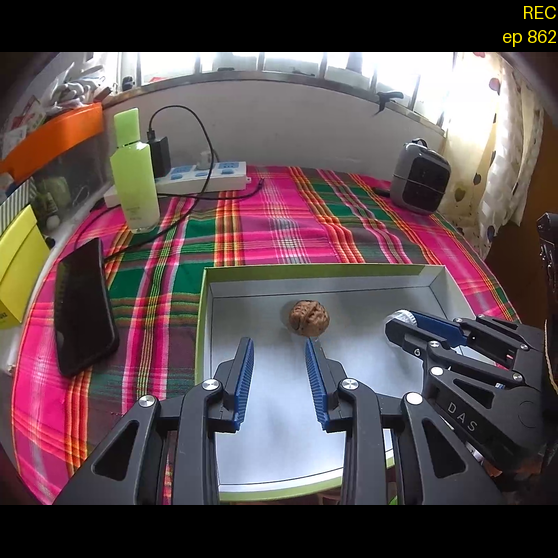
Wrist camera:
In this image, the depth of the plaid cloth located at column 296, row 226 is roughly 245mm.
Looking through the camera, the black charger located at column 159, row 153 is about 244mm away.
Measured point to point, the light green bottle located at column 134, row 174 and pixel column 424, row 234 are 420mm apart.
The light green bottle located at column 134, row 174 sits 168mm from the camera.
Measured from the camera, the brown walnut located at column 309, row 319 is 143mm away.
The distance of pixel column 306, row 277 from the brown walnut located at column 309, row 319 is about 37mm.
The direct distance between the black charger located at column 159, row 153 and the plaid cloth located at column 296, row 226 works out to 245mm.
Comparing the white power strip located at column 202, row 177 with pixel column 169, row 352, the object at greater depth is the white power strip located at column 202, row 177.
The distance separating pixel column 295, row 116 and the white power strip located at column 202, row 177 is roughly 286mm.
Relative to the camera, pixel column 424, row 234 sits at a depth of 292mm.
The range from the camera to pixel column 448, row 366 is 87mm.
